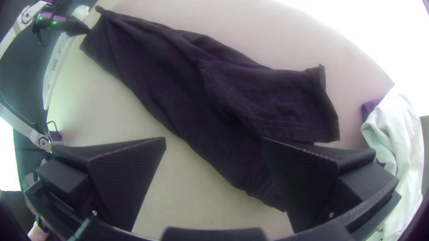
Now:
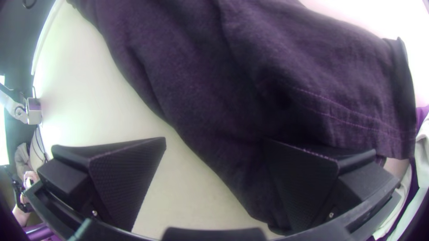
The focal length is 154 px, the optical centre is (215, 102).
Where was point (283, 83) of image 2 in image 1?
[233, 113]
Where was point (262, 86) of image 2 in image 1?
[224, 115]
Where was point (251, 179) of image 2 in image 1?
[228, 161]
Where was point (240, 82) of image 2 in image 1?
[215, 114]
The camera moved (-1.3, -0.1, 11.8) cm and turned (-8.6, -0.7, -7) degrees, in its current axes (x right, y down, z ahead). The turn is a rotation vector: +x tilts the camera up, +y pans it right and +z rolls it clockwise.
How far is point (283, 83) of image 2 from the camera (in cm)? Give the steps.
Match in image 1: (233, 113)
Lens distortion: too large to triangulate
Estimated depth ≈ 8.1 cm
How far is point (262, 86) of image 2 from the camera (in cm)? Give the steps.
Match in image 1: (224, 115)
Lens distortion: small
Without the rotation = (224, 115) rotated by (8.6, 0.7, 7) degrees = (226, 93)
Disparity in x = 226 - 262 = -36 px
Pixels from centre = 226 - 215 = 11 px
Depth = (focal length × move right - pixels from centre × move ahead) / disparity = (154 × (-1.3) - 11 × 11.8) / (-36) = (-200.2 - 129.8) / (-36) = -330 / (-36) = 9.2 cm
